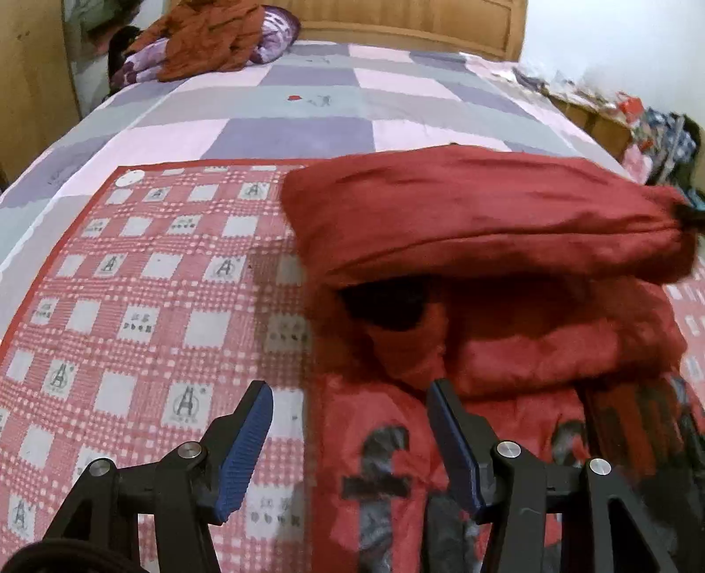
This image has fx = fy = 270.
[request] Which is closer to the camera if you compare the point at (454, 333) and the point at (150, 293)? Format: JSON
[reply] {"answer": "point at (454, 333)"}
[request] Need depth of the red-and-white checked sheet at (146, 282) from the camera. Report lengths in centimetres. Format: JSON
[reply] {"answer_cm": 23.6}
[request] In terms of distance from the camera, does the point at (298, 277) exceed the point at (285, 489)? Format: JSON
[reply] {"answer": true}
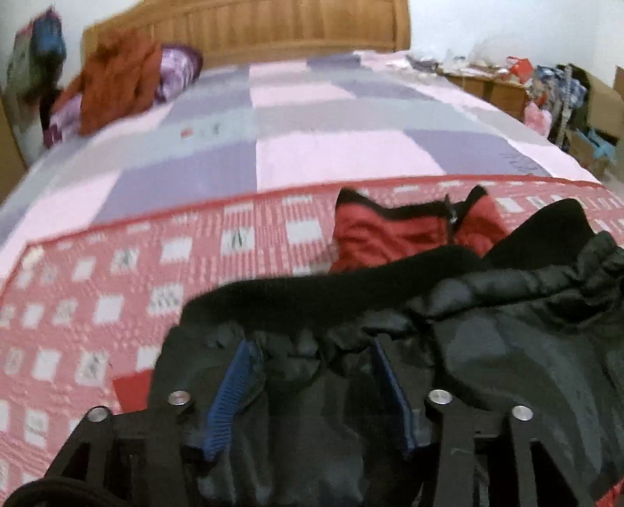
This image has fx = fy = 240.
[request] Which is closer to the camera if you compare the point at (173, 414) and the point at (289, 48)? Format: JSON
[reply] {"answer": "point at (173, 414)"}
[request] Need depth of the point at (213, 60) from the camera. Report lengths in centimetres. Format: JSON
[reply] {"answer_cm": 119.6}
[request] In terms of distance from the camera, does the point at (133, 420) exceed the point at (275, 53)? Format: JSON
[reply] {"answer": false}
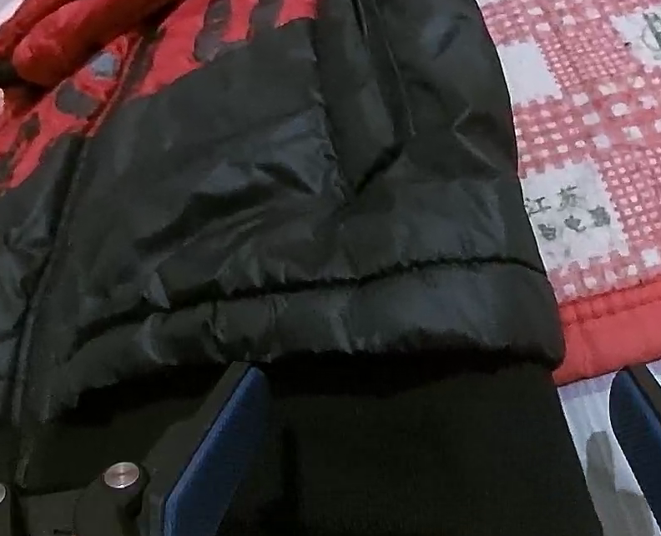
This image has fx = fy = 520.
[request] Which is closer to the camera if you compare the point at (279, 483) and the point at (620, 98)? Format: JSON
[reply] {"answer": "point at (279, 483)"}
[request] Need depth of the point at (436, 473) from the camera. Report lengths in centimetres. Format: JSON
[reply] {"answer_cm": 11.7}
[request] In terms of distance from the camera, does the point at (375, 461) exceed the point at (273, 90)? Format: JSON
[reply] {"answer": false}
